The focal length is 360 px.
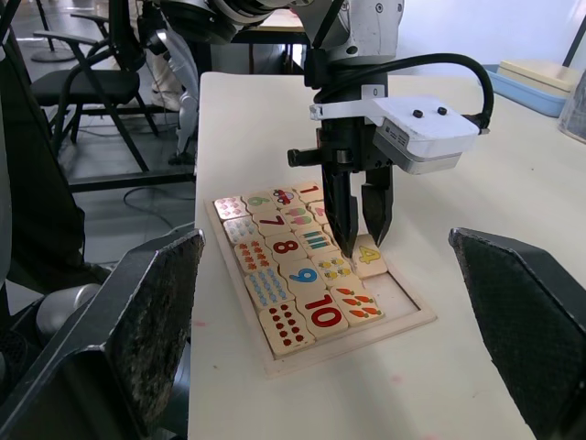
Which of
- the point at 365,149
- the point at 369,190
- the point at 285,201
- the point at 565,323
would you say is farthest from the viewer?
the point at 285,201

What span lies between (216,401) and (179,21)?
0.879ft

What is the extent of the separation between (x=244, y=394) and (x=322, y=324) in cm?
6.8

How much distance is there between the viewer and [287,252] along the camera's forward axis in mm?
295

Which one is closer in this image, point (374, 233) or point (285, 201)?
point (374, 233)

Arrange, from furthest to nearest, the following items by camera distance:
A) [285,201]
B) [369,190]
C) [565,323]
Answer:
[285,201] > [369,190] > [565,323]

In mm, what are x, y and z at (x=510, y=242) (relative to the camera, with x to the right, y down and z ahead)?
(50, 5, 81)

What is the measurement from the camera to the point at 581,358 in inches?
2.25

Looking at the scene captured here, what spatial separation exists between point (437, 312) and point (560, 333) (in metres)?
0.210

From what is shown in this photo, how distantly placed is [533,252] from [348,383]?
16.7 cm

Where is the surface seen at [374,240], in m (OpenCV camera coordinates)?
(0.070, 0.019, 0.307)

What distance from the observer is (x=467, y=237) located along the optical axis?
0.094 metres

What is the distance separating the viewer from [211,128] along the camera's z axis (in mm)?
503

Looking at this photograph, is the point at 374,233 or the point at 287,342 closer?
the point at 287,342

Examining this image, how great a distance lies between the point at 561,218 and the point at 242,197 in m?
0.329

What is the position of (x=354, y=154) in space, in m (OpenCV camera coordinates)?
(0.043, -0.045, 0.246)

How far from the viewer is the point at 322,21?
0.740 feet

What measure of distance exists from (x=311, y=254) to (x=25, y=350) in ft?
0.871

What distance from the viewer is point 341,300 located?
0.845ft

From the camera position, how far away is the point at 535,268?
7.0 cm

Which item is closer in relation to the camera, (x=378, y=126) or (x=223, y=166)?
(x=378, y=126)

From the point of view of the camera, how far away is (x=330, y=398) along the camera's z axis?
205 mm

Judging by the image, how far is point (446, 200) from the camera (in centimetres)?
37.6
